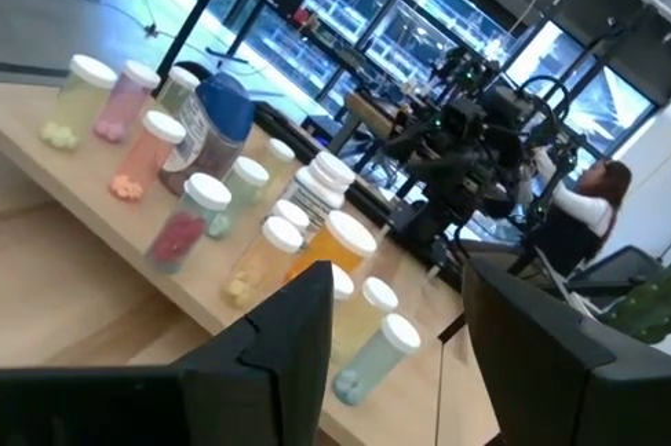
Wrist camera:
how far to the large white cap at x=87, y=68 from the fingertips
I need it in cm.
~28.3 centimetres.
